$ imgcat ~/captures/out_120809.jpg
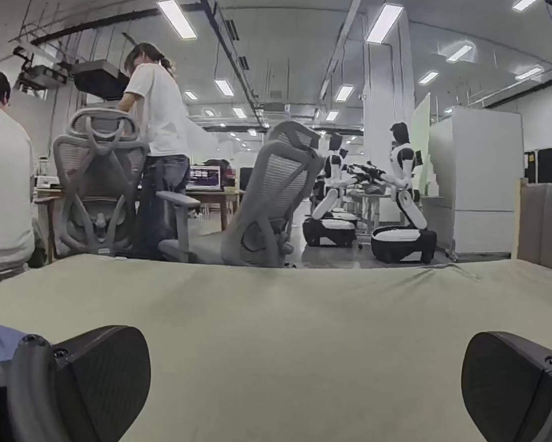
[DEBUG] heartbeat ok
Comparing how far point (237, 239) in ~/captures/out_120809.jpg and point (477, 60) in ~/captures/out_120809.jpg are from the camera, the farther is point (477, 60) in ~/captures/out_120809.jpg.
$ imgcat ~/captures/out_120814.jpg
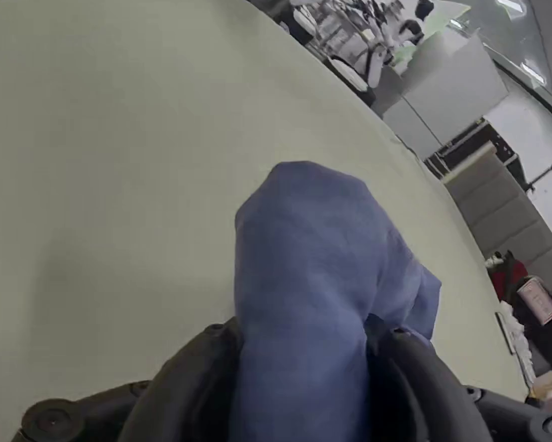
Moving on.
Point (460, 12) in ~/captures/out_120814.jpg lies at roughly 2.4 meters from the camera.
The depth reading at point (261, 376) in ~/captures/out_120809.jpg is 0.4 meters.
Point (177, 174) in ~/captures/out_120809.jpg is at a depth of 1.4 meters.
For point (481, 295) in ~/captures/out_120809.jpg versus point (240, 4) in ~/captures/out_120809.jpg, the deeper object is point (240, 4) in ~/captures/out_120809.jpg.
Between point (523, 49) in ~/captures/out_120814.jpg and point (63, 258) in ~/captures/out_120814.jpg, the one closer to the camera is point (63, 258) in ~/captures/out_120814.jpg.
